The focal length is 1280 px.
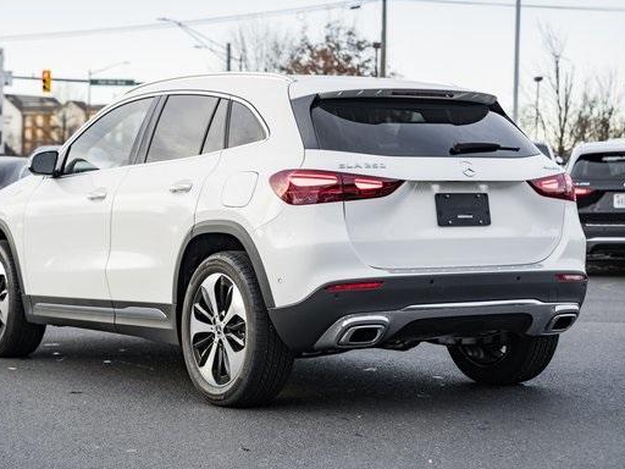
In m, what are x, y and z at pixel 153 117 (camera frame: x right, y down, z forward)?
(-0.93, -0.68, 7.44)

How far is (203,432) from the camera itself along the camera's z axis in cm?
600

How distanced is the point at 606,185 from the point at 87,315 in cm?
902

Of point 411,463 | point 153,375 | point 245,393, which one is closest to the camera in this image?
point 411,463

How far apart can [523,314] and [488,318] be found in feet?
0.66

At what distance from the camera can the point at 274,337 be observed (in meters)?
6.24

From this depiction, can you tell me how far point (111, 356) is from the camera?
8.67 m

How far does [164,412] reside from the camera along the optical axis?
21.4 feet

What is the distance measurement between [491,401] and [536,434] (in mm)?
879

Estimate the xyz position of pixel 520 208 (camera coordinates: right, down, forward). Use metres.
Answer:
(1.06, -0.13, 6.54)

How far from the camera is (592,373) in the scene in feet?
26.0

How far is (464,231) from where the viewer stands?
6.31m

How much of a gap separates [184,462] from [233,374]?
1.04 meters

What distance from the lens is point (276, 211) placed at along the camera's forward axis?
6.09 metres

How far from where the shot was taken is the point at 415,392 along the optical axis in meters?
7.13

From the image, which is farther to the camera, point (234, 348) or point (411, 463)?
point (234, 348)

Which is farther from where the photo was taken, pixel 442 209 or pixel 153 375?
pixel 153 375

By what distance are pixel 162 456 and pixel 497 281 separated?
1.89m

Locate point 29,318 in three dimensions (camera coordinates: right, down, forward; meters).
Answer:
(-1.81, 0.54, 8.17)

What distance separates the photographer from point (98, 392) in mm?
7171

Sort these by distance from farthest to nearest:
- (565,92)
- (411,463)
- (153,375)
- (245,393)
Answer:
(565,92)
(153,375)
(245,393)
(411,463)

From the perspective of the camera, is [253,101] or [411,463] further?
[253,101]

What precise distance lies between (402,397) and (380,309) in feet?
3.51
